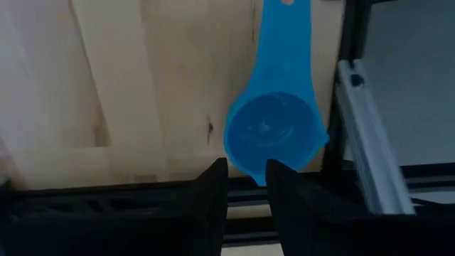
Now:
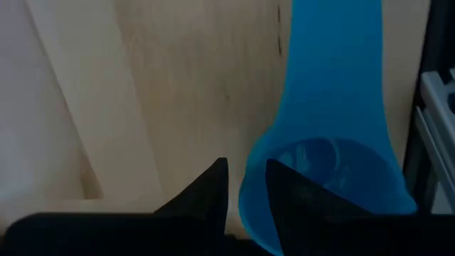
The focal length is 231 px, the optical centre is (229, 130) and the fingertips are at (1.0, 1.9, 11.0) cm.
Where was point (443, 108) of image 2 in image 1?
[348, 83]
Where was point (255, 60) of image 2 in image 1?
[236, 43]
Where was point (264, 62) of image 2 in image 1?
[242, 44]
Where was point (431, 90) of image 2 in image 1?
[343, 72]
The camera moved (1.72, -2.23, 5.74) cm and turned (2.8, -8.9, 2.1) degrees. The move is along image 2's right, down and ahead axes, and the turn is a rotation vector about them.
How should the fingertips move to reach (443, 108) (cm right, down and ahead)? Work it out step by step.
In image 1: (348, 83)
Lens distortion: small
Corrected for the turn = (348, 83) rotated by (-2.8, 8.9, -2.1) degrees = (394, 85)
Shift in x = 394 - 443 = -49 px
Pixels from centre = 394 - 229 = 165 px
Depth = (focal length * move right - pixels from centre * move ahead) / shift = (231 * 1.72 - 165 * 5.74) / (-49) = (397.32 - 947.1) / (-49) = -549.78 / (-49) = 11.2 cm
Right of the camera ~ 10.6 cm
Down from the camera ~ -1.1 cm
From the fingertips = (right, down, depth) - fingertips = (10.6, -1.1, 11.2) - (1.0, 1.9, 11.0) = (9.6, -3.0, 0.2) cm
Would closing now pinch that exact spot? no
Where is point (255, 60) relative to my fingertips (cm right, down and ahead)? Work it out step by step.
In image 1: (236, 43)
Lens distortion: small
Corrected for the turn = (236, 43) rotated by (-2.8, 8.9, -2.1) degrees = (269, 54)
Shift in x = 269 - 255 = 14 px
Pixels from centre = 269 - 229 = 40 px
Depth = (focal length * move right - pixels from centre * move ahead) / shift = (231 * 1.72 - 40 * 5.74) / 14 = (397.32 - 229.6) / 14 = 167.72 / 14 = 12.0 cm
Right of the camera = (x - centre x) * depth / focal length = (255 - 229) * 12.0 / 231 = 1.4 cm
Down from the camera = (y - centre y) * depth / focal length = (60 - 130) * 12.0 / 231 = -3.6 cm
From the fingertips = (right, down, depth) - fingertips = (1.4, -3.6, 12.0) - (1.0, 1.9, 11.0) = (0.4, -5.5, 1.0) cm
Would closing now pinch that exact spot? no
